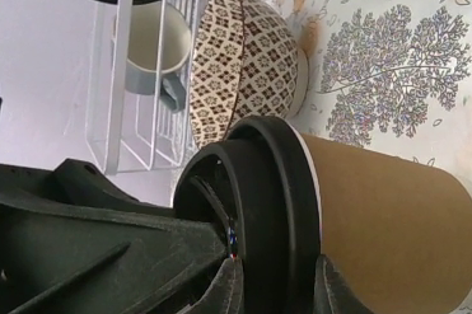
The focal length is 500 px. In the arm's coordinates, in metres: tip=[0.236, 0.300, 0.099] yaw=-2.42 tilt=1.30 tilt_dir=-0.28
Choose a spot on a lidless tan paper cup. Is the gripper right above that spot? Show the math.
Lidless tan paper cup: at (409, 229)
Spot straight below the gripper: (391, 270)
Gap right in the picture ≈ 0.002 m
Gap up in the picture ≈ 0.014 m
Picture right, in the arm's axes = (cos(yaw), sin(yaw)) = (cos(-2.42), sin(-2.42)) = (-0.751, -0.661)
Picture up, in the arm's axes = (-sin(yaw), cos(yaw)) = (0.661, -0.751)
Move = gap right × picture right + gap up × picture up = 0.002 × (-0.751, -0.661) + 0.014 × (0.661, -0.751) = (0.008, -0.012) m
Target = tip + move = (0.236, 0.300) + (0.008, -0.012) = (0.244, 0.288) m
Distance to move = √(0.008² + (-0.012)²) = 0.014 m
Lined up (within 0.02 m)? 0.014 < 0.02, so yes
